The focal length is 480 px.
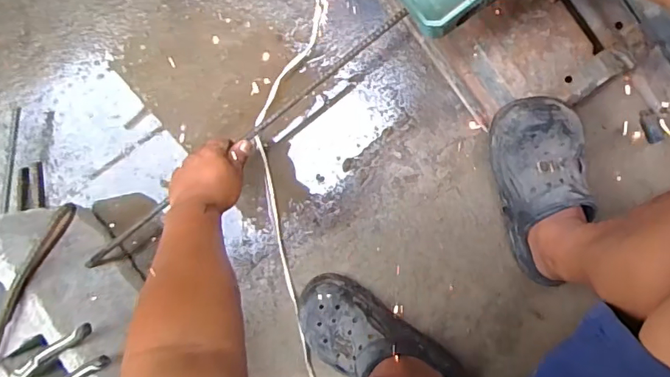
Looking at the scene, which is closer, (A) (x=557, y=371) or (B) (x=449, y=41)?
(A) (x=557, y=371)

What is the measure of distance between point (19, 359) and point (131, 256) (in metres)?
0.206

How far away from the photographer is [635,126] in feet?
2.104

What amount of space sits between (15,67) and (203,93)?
0.314 metres

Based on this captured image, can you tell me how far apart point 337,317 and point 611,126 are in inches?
19.13

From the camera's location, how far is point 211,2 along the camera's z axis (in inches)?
29.94

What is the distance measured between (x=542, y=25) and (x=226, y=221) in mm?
532

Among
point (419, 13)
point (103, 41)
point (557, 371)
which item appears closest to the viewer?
point (557, 371)

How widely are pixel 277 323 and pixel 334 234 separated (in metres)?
0.174

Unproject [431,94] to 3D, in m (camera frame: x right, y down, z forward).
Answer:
(0.147, -0.140, 0.712)

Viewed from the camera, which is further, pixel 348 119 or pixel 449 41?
pixel 348 119

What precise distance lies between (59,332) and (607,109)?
79.3 centimetres

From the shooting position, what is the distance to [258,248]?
781mm

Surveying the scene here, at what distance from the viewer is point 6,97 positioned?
2.709 ft

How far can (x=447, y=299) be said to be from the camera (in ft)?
2.396

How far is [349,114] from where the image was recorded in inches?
28.84

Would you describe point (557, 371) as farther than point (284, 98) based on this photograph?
No

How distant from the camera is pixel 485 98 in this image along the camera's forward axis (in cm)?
62.7

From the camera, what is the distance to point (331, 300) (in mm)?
701

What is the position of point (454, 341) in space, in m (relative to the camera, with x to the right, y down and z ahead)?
(0.186, 0.239, 0.724)

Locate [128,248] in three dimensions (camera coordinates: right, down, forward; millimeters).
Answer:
(-327, 97, 814)

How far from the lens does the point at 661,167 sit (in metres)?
0.658

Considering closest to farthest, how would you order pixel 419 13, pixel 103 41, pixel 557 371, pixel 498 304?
pixel 557 371 < pixel 419 13 < pixel 498 304 < pixel 103 41
